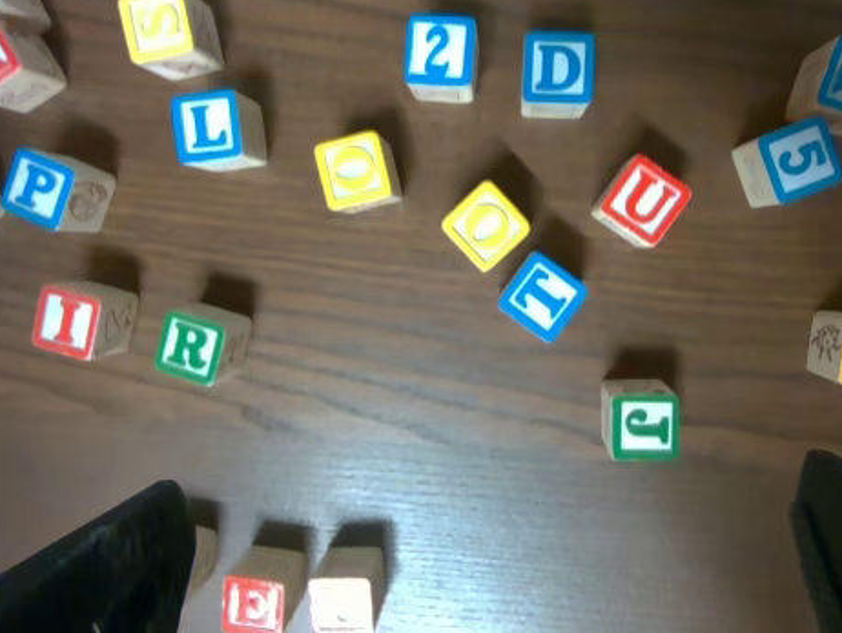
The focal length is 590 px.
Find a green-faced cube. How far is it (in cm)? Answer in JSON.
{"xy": [201, 352], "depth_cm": 27.4}
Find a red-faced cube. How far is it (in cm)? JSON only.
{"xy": [638, 207], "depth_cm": 25.7}
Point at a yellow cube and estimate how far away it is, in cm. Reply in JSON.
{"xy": [485, 225], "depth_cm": 26.1}
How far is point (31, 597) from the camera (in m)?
0.064
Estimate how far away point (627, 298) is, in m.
0.291
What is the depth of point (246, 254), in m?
0.299
